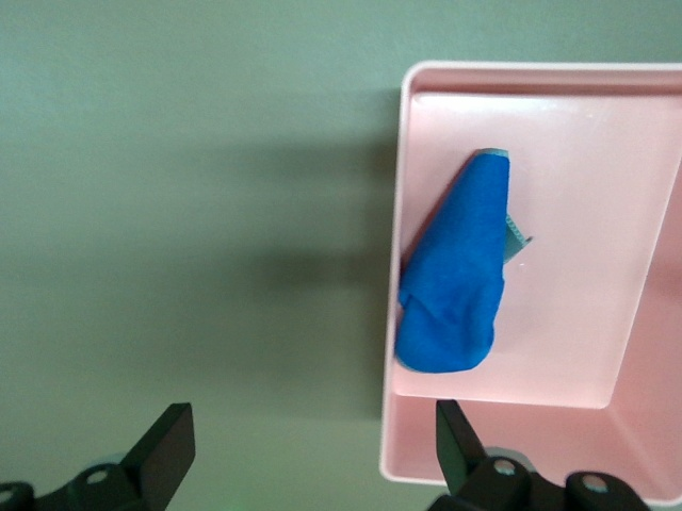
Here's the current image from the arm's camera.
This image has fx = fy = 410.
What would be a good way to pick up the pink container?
Grip it by the rim and keep it level.

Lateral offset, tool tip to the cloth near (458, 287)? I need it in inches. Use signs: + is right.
4.3

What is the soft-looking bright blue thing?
It is a folded or bunched-up blue cloth.

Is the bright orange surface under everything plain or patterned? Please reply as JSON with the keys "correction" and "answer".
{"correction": "The surface is green, not orange.", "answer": "plain"}

